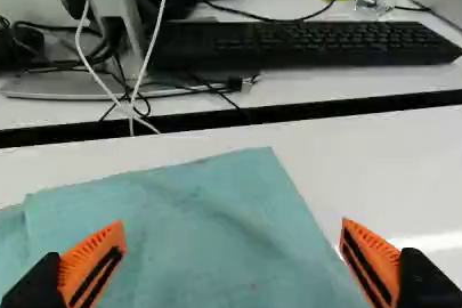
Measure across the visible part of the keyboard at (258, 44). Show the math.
Physical span ≈ 42.3 cm
Opposite edges: (154, 49), (443, 37)
Span in pixels = sqrt((443 - 154)^2 + (49 - 37)^2) = 289 px
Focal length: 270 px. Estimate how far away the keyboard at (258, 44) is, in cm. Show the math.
Depth = focal length * physical span / span in pixels = 270 * 42.3 / 289 = 39.5 cm
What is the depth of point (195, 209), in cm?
22.5
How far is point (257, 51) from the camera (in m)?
0.364
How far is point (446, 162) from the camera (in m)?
0.282
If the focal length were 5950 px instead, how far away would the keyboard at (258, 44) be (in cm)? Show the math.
Depth = focal length * physical span / span in pixels = 5950 * 42.3 / 289 = 870.9 cm
